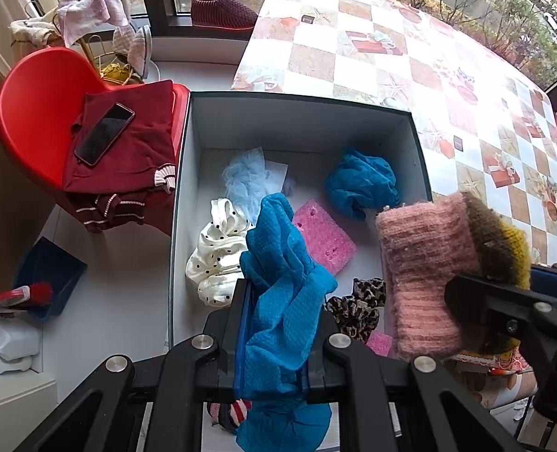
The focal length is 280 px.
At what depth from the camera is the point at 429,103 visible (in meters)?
0.363

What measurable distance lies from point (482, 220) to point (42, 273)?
103.8 centimetres

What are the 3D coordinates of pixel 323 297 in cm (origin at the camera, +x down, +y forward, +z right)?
(2.3, 9.0, 1.5)

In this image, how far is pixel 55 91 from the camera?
0.423m

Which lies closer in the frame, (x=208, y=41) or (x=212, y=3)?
(x=212, y=3)

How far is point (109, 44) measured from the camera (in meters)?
0.750

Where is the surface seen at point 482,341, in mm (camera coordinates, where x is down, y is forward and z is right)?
(52, 94, 91)

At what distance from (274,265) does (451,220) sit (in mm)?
79

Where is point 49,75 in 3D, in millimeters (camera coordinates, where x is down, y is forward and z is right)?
(-320, 388, -490)

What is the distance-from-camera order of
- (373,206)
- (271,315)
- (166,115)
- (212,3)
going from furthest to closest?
1. (212,3)
2. (166,115)
3. (373,206)
4. (271,315)

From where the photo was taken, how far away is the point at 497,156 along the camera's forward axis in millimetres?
365

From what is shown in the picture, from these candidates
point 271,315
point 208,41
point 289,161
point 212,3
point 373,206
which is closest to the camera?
point 271,315

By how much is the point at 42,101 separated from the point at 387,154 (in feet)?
2.146

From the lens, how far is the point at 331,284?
0.311 feet

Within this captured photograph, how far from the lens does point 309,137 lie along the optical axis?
0.915 ft

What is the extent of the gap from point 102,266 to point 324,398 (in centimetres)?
89.5

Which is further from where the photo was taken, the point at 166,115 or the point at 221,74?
the point at 221,74

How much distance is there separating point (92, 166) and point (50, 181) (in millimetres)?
103

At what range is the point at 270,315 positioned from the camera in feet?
0.291

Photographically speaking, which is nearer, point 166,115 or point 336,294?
point 336,294

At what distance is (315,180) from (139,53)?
82.7 centimetres

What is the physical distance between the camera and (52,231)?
75.1cm

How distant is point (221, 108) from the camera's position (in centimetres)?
22.8
